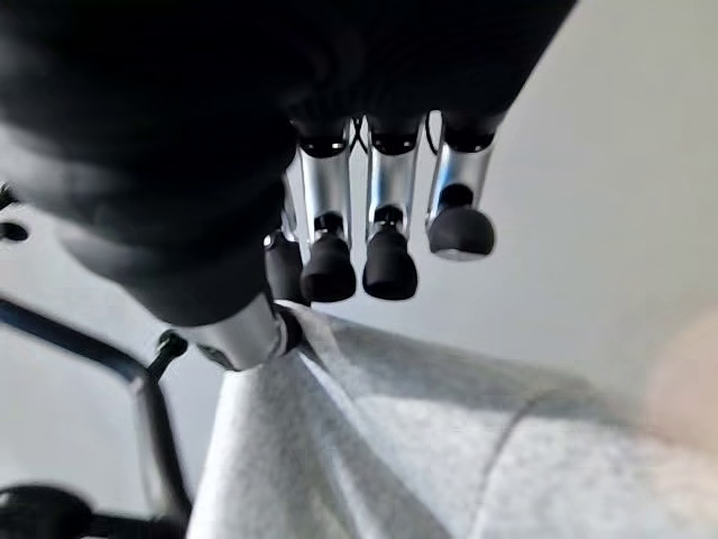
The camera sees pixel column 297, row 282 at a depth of 0.15 m.
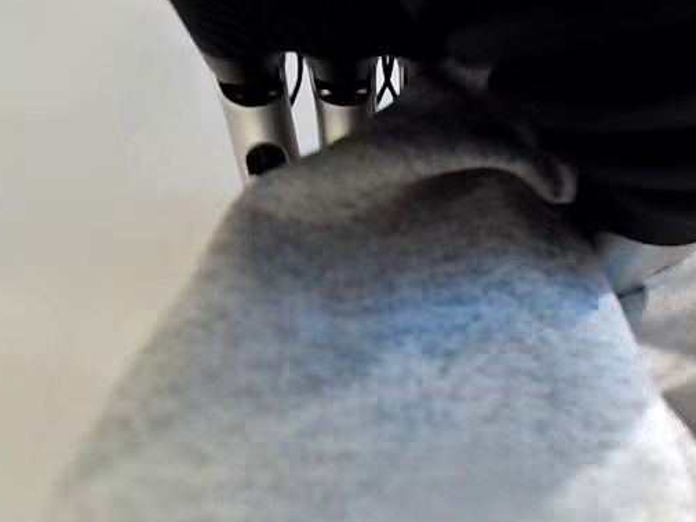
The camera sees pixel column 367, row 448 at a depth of 0.07 m.
